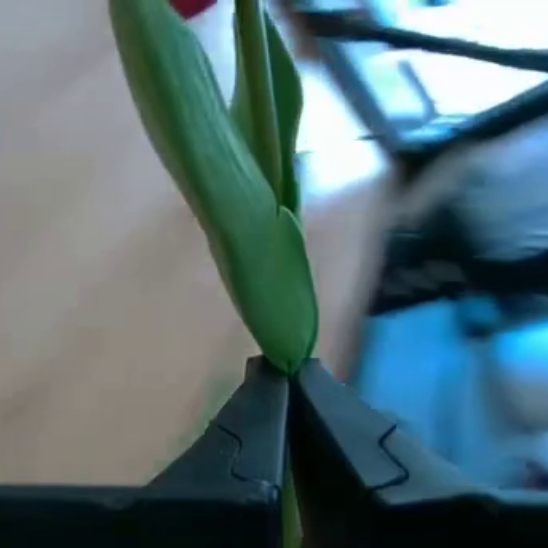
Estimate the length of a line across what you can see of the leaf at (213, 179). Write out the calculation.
Real span ≈ 1.5 cm
Endpoints: (183, 195), (255, 159)
Span in the image = √((255 - 183)² + (195 - 159)²) = 80 px
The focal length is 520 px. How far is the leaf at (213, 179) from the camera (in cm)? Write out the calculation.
Distance = focal length · real span / span in the image = 520 · 1.5 / 80 = 9.8 cm
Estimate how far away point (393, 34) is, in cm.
61.5
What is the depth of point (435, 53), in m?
0.614
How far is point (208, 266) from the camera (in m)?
0.406
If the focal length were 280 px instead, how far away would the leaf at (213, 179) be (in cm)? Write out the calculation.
Distance = focal length · real span / span in the image = 280 · 1.5 / 80 = 5.2 cm
